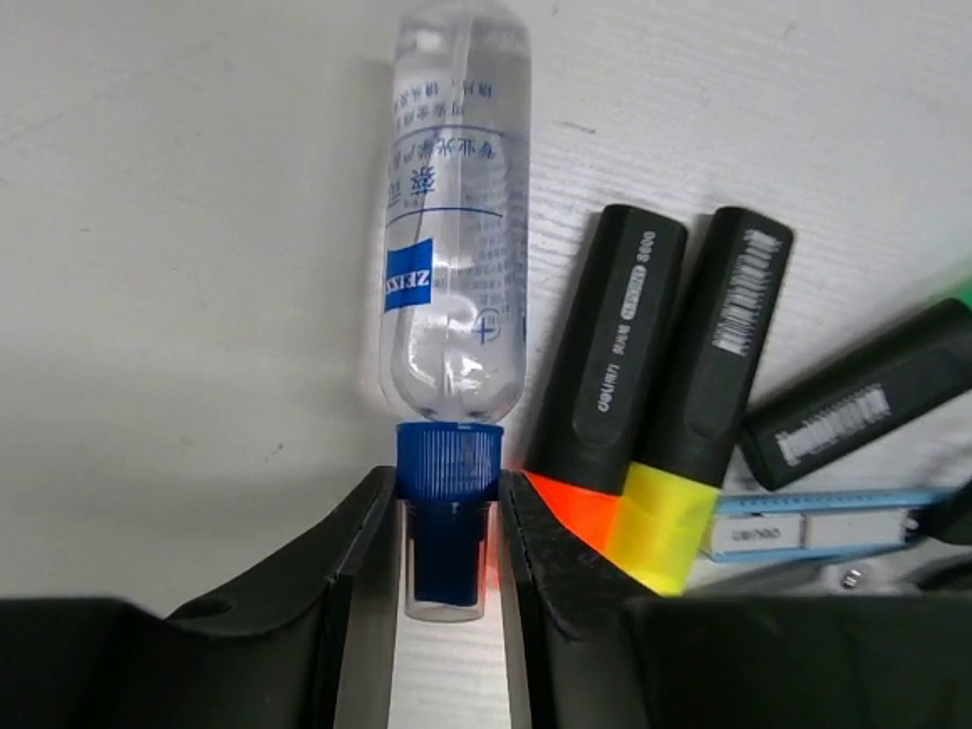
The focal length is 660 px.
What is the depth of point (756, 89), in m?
0.18
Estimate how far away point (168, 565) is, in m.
0.17
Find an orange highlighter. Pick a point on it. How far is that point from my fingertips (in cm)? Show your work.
Where the fingertips would meet: pixel (449, 483), depth ≈ 14.9 cm
Orange highlighter: pixel (610, 351), depth ≈ 16.6 cm
Ahead = object depth - fingertip depth = 16.6 - 14.9 = 1.7 cm
Right of the fingertips ≈ 4.0 cm
Down from the fingertips ≈ -3.2 cm
Distance = sqrt(ahead^2 + right^2 + down^2) = sqrt(1.7^2 + 4.0^2 + (-3.2)^2) = 5.4 cm
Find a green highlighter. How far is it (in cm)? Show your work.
Location: (949, 347)
Edge pixels: (864, 344), (909, 419)
Apparent size = sqrt((909 - 864)^2 + (419 - 344)^2) = 87 px
Physical size ≈ 2.4 cm
Distance from the camera = focal length * physical size / apparent size = 660 * 2.4 / 87 = 18.2 cm
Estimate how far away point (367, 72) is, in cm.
16.4
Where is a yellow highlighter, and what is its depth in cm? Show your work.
Location: (689, 436)
Edge pixels: (662, 388), (742, 413)
Apparent size = sqrt((742 - 662)^2 + (413 - 388)^2) = 84 px
Physical size ≈ 2.3 cm
Distance from the camera = focal length * physical size / apparent size = 660 * 2.3 / 84 = 18.1 cm
